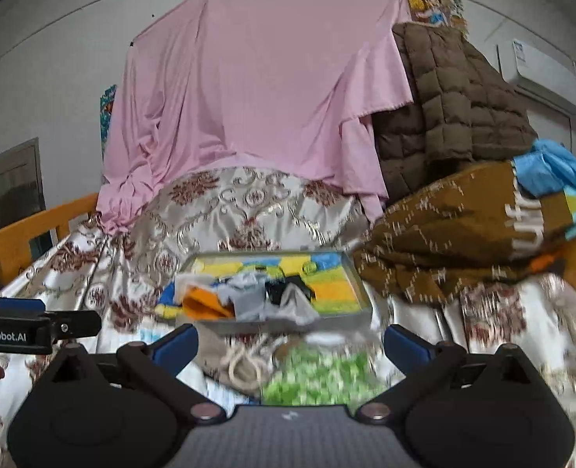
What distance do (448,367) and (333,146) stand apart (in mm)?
1051

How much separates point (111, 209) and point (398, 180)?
0.888 meters

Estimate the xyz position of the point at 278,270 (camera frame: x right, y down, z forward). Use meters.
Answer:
(-0.020, 0.079, 0.627)

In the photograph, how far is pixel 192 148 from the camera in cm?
110.1

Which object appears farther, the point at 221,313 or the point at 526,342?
the point at 221,313

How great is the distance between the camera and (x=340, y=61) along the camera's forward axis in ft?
3.354

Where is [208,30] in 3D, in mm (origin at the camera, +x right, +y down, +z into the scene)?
(-336, -875, 981)

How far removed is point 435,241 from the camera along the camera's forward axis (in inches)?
17.62

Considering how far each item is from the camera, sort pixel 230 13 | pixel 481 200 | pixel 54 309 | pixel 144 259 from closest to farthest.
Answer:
pixel 54 309
pixel 481 200
pixel 144 259
pixel 230 13

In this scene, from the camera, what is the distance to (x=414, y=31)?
686 millimetres

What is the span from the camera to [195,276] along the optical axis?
490 mm

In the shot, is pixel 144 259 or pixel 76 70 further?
pixel 76 70

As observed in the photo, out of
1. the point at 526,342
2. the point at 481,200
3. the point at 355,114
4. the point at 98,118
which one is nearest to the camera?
the point at 526,342

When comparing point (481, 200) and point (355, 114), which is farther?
point (355, 114)

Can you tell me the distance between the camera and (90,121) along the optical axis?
3.601 feet

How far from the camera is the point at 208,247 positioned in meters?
0.670

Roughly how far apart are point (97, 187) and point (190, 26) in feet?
2.800

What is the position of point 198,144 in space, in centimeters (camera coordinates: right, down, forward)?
(-36.1, -36.8, 110.4)

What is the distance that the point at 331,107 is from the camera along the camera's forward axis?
104.9 centimetres

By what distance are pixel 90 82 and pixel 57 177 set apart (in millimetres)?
520

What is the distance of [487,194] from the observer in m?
0.436

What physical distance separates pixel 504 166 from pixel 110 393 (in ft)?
2.201

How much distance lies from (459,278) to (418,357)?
0.395 meters
